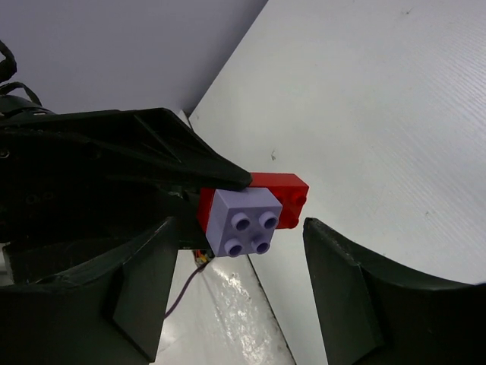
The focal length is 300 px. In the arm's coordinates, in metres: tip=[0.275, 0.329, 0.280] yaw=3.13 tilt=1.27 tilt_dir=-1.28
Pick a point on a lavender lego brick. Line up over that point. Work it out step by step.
Lavender lego brick: pixel (244, 217)
Where the gripper would land: (240, 223)
Error right in the picture: about 0.005 m
Error up in the picture: about 0.002 m
Picture right, in the arm's axes = (cos(yaw), sin(yaw)) = (cos(3.13), sin(3.13)) = (-1.000, 0.012)
Picture up, in the arm's axes = (-sin(yaw), cos(yaw)) = (-0.012, -1.000)
Move = error right * picture right + error up * picture up = 0.005 * (-1.000, 0.012) + 0.002 * (-0.012, -1.000) = (-0.005, -0.002) m
Goal = tip + move = (0.275, 0.329) + (-0.005, -0.002) = (0.270, 0.327) m
Length of the move = sqrt((-0.005)^2 + (-0.002)^2) = 0.005 m
Lined up before the move (within 0.02 m)? 0.005 < 0.02, so yes
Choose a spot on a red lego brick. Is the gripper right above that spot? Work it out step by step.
Red lego brick: pixel (289, 189)
Where the gripper would land: (240, 223)
Error right in the picture: about 0.003 m
Error up in the picture: about 0.024 m
Picture right, in the arm's axes = (cos(yaw), sin(yaw)) = (cos(3.13), sin(3.13)) = (-1.000, 0.012)
Picture up, in the arm's axes = (-sin(yaw), cos(yaw)) = (-0.012, -1.000)
Move = error right * picture right + error up * picture up = 0.003 * (-1.000, 0.012) + 0.024 * (-0.012, -1.000) = (-0.003, -0.024) m
Goal = tip + move = (0.275, 0.329) + (-0.003, -0.024) = (0.272, 0.305) m
Length of the move = sqrt((-0.003)^2 + (-0.024)^2) = 0.024 m
Lined up (within 0.02 m)? 0.024 >= 0.02, so no
